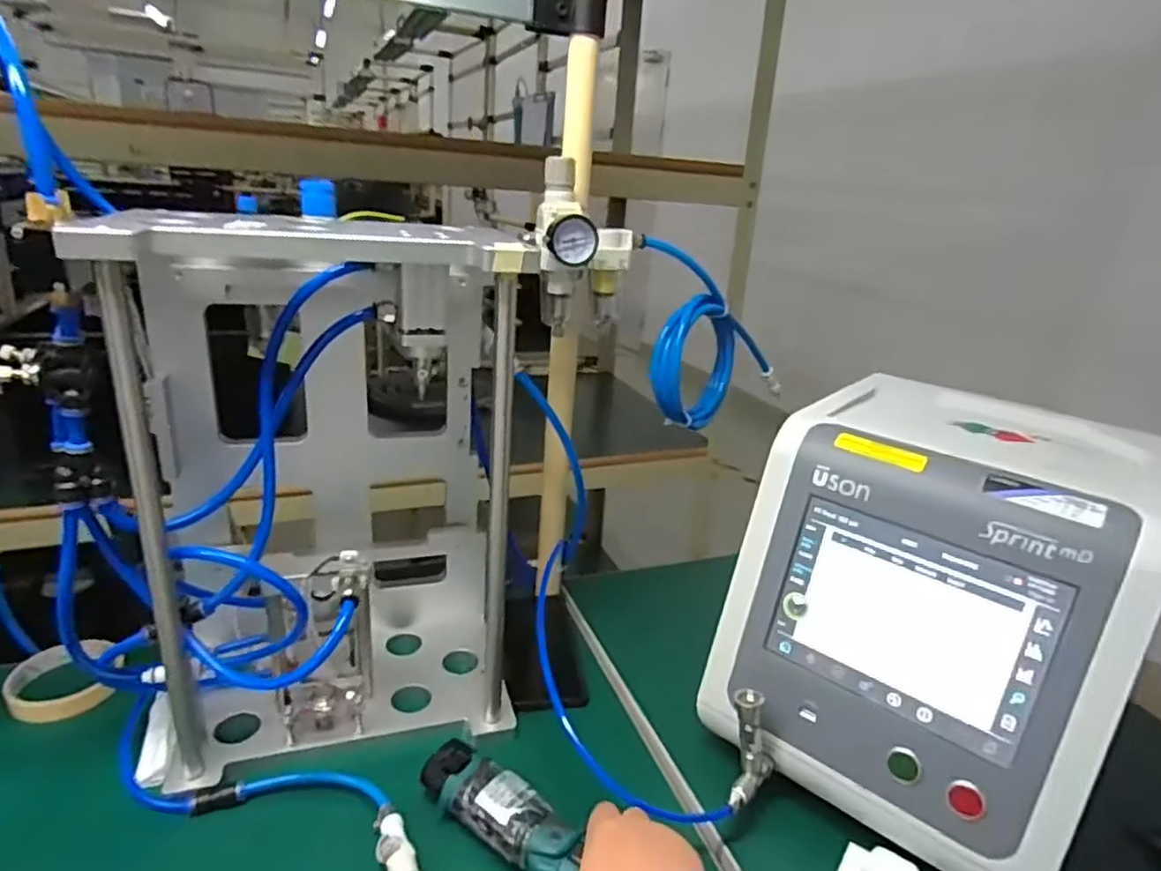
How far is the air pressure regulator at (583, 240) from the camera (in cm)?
59.0
